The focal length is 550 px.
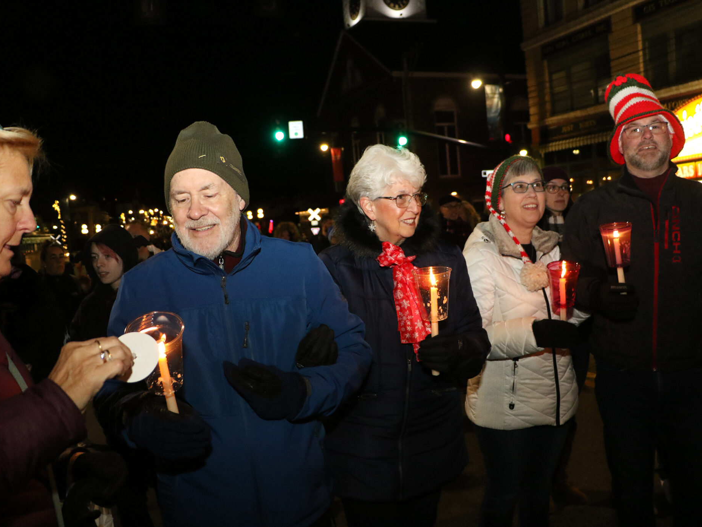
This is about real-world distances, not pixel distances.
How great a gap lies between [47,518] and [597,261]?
319 centimetres

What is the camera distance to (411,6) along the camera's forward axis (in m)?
42.9

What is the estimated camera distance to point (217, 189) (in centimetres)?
249

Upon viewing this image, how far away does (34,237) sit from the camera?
22533 mm

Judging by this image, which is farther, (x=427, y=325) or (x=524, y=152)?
(x=524, y=152)

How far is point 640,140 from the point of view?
3427 mm

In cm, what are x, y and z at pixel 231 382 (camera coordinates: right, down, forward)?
(-44, 44, 202)

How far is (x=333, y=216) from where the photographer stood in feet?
11.3

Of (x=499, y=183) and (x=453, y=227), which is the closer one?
(x=499, y=183)

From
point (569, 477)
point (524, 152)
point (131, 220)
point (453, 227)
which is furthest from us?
point (524, 152)

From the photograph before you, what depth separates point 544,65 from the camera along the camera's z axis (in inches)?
887

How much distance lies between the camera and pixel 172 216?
2.51m

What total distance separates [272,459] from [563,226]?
2.60 m

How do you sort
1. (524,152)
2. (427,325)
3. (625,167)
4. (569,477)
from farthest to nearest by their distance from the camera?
(524,152) → (569,477) → (625,167) → (427,325)

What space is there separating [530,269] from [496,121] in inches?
1221

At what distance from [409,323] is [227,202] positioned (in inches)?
41.9

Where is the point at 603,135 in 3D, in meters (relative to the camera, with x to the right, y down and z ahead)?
(9.07, -4.58, 20.06)

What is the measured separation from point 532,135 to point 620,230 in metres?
22.0

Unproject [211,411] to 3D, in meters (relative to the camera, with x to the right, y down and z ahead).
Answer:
(-0.57, 0.60, 2.26)

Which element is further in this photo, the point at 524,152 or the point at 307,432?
the point at 524,152

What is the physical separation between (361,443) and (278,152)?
16.7 meters

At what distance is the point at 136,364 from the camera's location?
5.64ft

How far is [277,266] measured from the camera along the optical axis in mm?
2467
